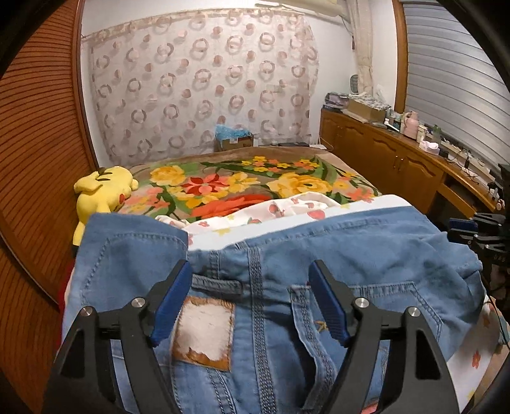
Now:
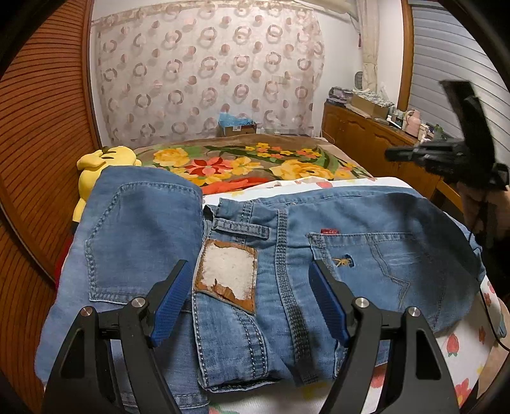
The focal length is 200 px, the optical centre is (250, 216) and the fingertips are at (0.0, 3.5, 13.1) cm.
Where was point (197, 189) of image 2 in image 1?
[181, 235]
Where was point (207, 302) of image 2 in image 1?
[183, 369]
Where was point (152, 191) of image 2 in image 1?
[136, 243]
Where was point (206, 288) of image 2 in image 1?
[182, 356]
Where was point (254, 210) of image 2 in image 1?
[221, 264]
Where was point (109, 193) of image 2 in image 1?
[98, 242]
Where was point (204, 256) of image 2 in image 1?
[181, 319]
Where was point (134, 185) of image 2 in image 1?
[120, 236]
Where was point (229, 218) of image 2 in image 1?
[201, 274]
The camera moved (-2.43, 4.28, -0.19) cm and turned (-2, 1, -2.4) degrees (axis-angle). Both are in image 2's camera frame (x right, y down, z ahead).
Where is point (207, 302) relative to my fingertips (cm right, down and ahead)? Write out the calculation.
In image 1: (183, 369)
Lens distortion: too large to triangulate
Depth by eye: about 11.2 cm
Right of the camera: about -2.7 cm
Down from the camera: about 5.2 cm
Offset = (right, down, depth) - fingertips = (-2.7, 5.2, 11.2) - (0.0, 3.5, 13.1) = (-2.7, 1.7, -1.9) cm
If I closed now, would that point be between the fingertips? maybe
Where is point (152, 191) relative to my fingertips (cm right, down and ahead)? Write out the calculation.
In image 1: (136, 243)
Lens distortion: too large to triangulate
Depth by eye: about 18.7 cm
Right of the camera: about -10.1 cm
Down from the camera: about -2.6 cm
Offset = (right, down, depth) - fingertips = (-10.1, -2.6, 18.7) - (0.0, 3.5, 13.1) = (-10.1, -6.1, 5.6) cm
If I closed now, would that point be between the fingertips? no
